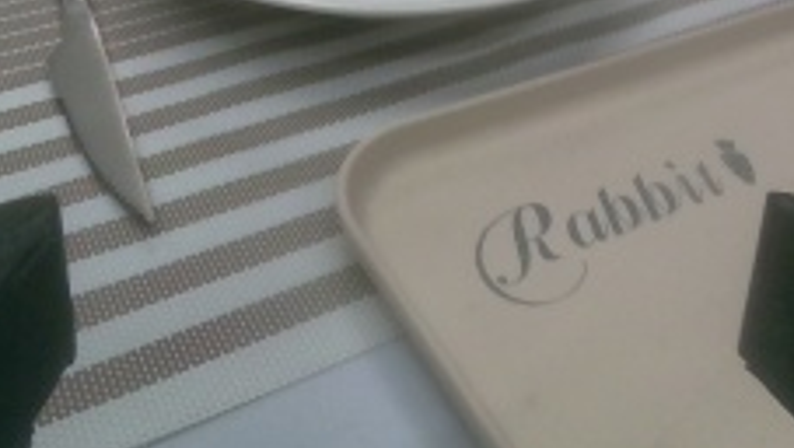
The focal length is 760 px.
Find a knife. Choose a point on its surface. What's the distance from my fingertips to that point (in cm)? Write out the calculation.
Where the fingertips would meet: pixel (397, 229), depth: about 11.4 cm
Knife: pixel (89, 89), depth: about 25.6 cm
Ahead = object depth - fingertip depth = 25.6 - 11.4 = 14.2 cm
Right of the fingertips: about -9.2 cm
Down from the fingertips: about -3.8 cm
Total distance = sqrt(ahead^2 + right^2 + down^2) = sqrt(14.2^2 + (-9.2)^2 + (-3.8)^2) = 17.3 cm
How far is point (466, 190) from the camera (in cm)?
22.1
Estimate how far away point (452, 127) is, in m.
0.23
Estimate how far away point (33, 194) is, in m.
0.22
